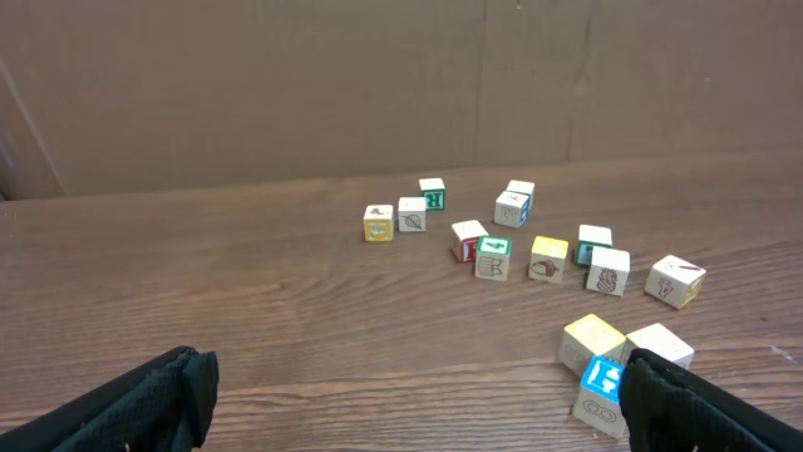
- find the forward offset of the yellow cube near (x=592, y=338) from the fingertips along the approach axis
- About 14.7 centimeters
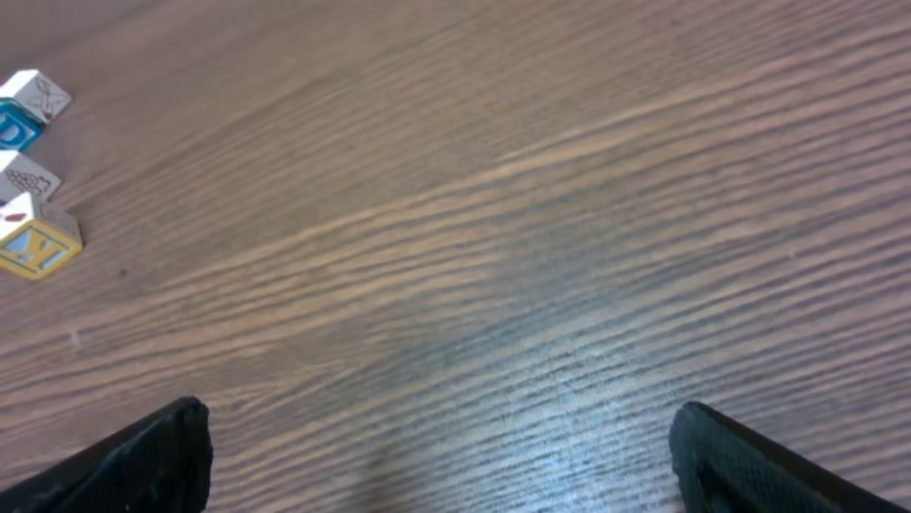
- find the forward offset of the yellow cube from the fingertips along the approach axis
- About 15.2 centimeters
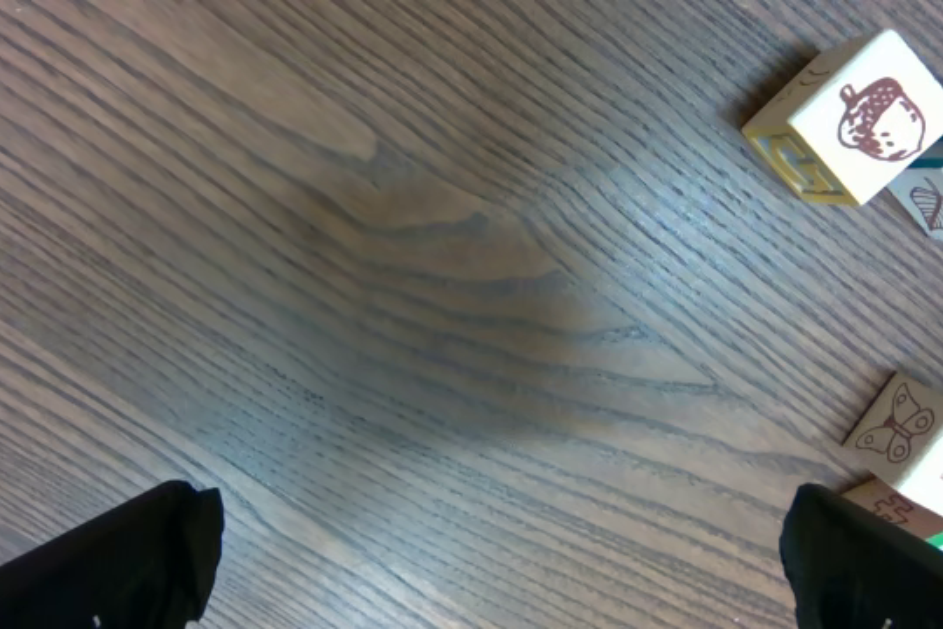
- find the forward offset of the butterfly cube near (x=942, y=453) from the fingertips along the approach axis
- About 5.5 centimeters
